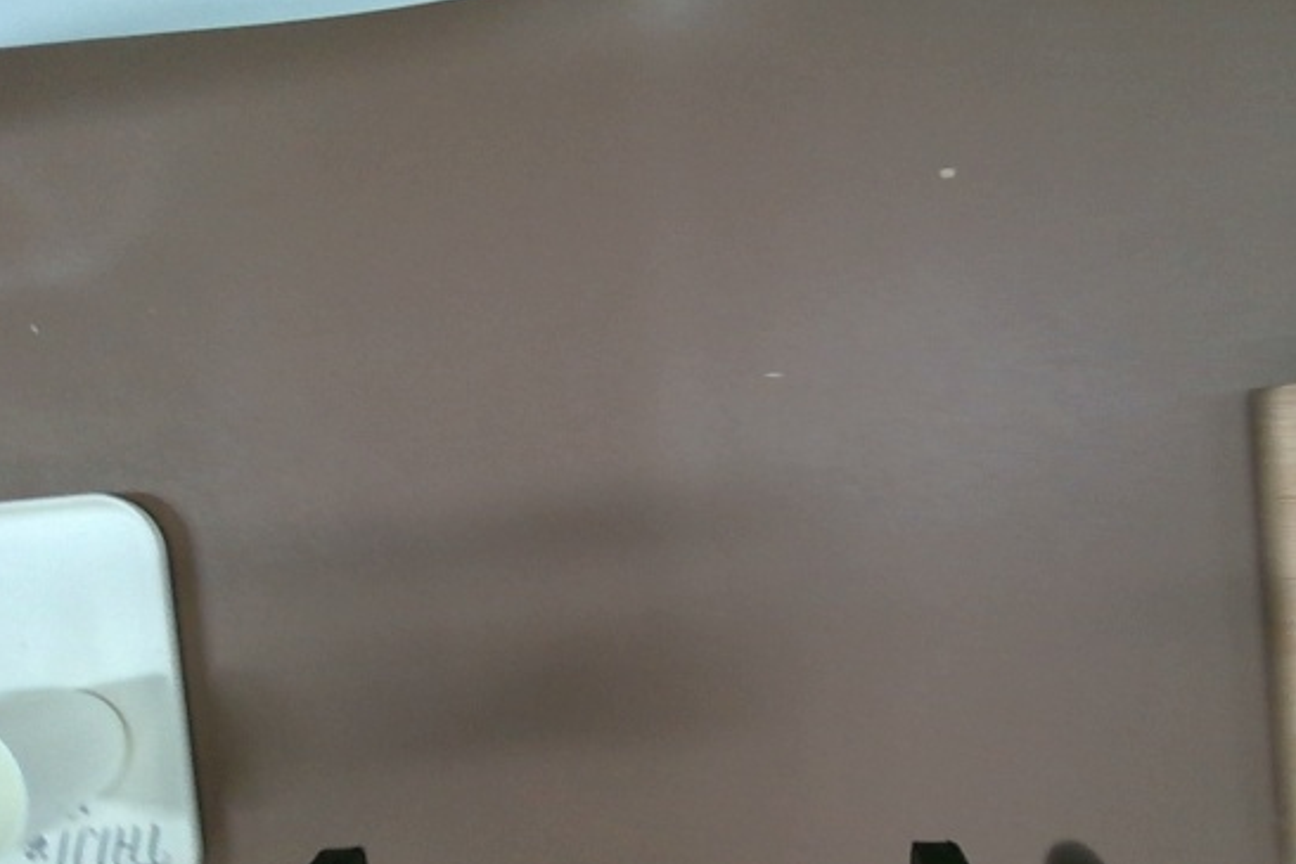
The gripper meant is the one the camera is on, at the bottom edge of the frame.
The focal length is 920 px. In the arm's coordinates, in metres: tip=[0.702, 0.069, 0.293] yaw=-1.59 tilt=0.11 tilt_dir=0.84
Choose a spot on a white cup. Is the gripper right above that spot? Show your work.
White cup: pixel (22, 758)
Going straight down, the gripper lands at: (722, 618)
Error right in the image ≈ -0.315 m
Error up in the image ≈ -0.054 m
Image right, in the arm's axes = (cos(yaw), sin(yaw)) = (cos(-1.59), sin(-1.59)) = (-0.019, -1.000)
Image up, in the arm's axes = (-sin(yaw), cos(yaw)) = (1.000, -0.019)
Move = error right * image right + error up * image up = -0.315 * (-0.019, -1.000) + (-0.054) * (1.000, -0.019) = (-0.048, 0.316) m
Target = tip + move = (0.702, 0.069) + (-0.048, 0.316) = (0.654, 0.385) m
Distance to move = sqrt((-0.048)^2 + 0.316^2) = 0.320 m
Lined up (within 0.02 m)? 0.320 >= 0.02, so no
